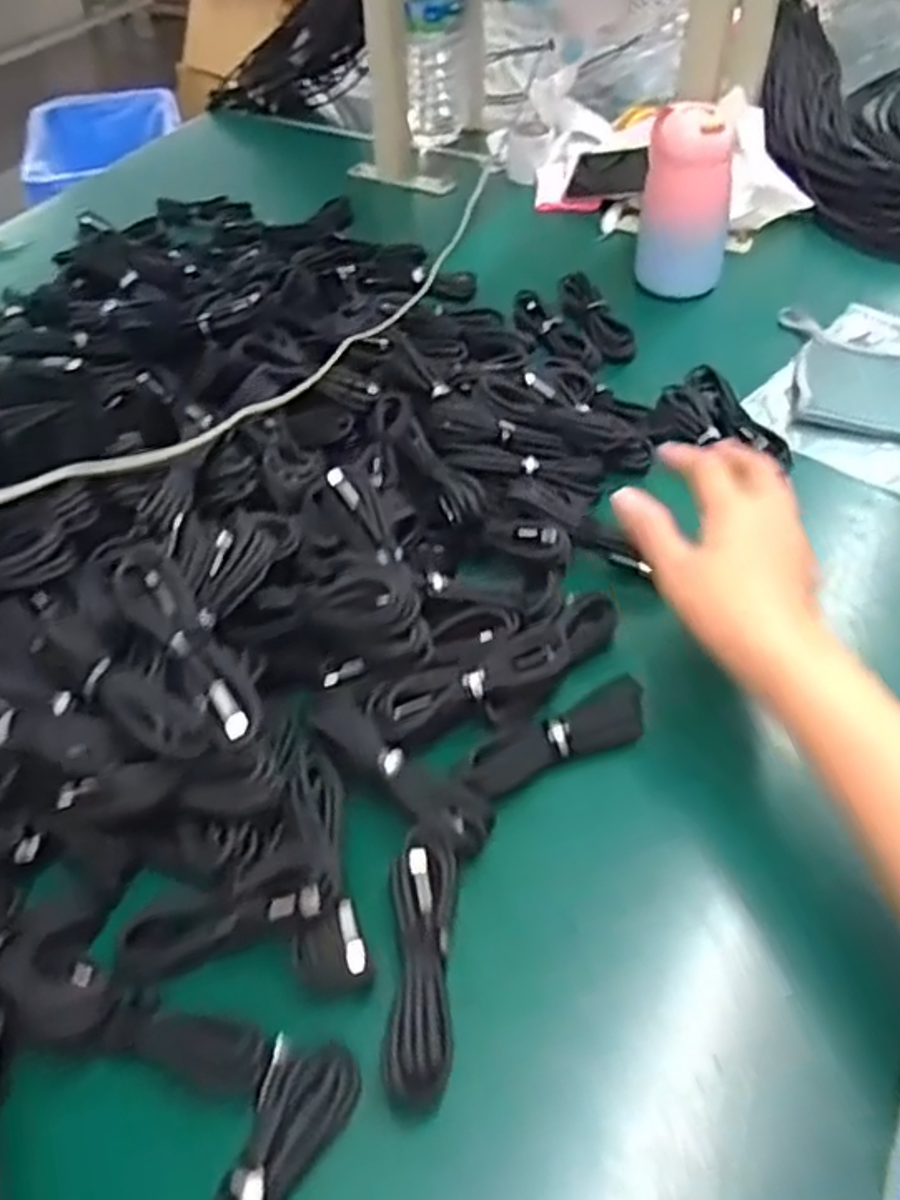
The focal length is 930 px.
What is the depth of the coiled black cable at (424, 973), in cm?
40.8
